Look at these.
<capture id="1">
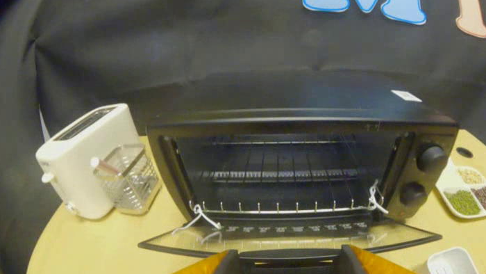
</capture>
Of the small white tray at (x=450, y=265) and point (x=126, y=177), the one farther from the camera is point (x=126, y=177).
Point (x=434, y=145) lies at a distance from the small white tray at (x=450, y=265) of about 7.2 in.
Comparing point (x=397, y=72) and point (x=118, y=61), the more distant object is point (x=118, y=61).
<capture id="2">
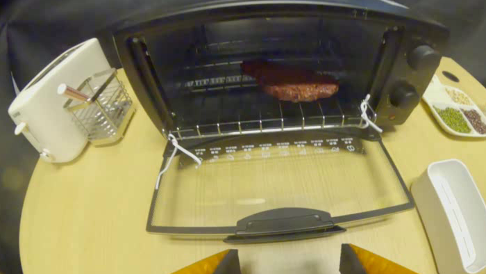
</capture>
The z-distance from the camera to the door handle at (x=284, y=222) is 7.1 in.
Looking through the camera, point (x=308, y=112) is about 9.6 in away.
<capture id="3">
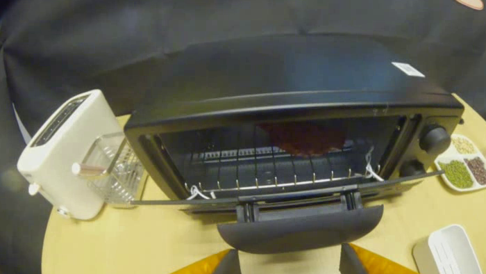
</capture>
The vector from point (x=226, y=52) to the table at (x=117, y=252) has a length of 13.6 in.
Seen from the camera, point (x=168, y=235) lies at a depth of 10.1 in.
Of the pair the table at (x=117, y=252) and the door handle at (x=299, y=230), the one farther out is the table.
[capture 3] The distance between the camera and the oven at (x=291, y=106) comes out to 5.6 in.
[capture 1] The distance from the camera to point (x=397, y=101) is 8.3 in.
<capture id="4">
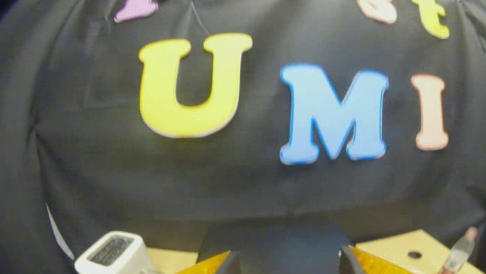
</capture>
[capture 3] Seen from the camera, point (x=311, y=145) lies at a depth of 10.1 in.
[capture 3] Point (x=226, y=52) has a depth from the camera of 10.8 in.
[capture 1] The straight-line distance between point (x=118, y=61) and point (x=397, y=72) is 29.8 in.
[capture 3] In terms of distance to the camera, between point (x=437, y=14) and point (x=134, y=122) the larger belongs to point (x=437, y=14).
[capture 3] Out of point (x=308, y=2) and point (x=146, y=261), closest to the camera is point (x=146, y=261).
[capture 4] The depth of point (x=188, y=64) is 25.2 in.
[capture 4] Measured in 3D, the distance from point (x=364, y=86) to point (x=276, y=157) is 15.2 in.
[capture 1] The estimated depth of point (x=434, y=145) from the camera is 6.5 in.
